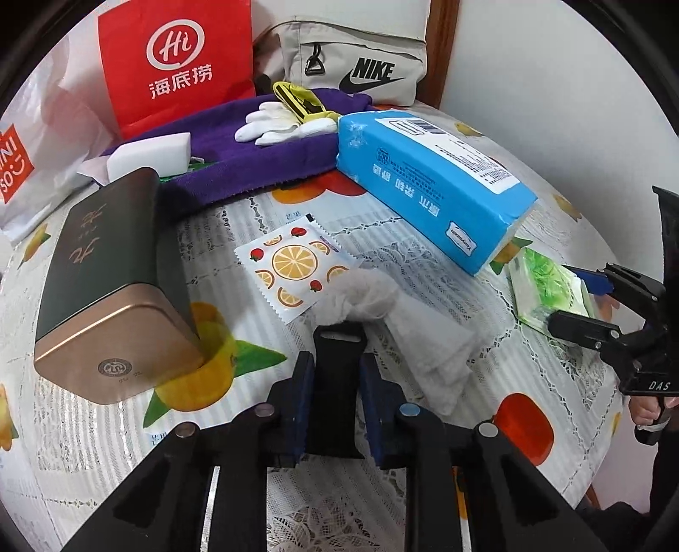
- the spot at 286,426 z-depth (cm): 7.3
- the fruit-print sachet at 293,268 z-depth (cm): 16.0
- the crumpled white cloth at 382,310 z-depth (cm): 12.9
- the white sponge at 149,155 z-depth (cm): 16.1
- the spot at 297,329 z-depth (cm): 13.7
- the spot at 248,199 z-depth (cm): 19.6
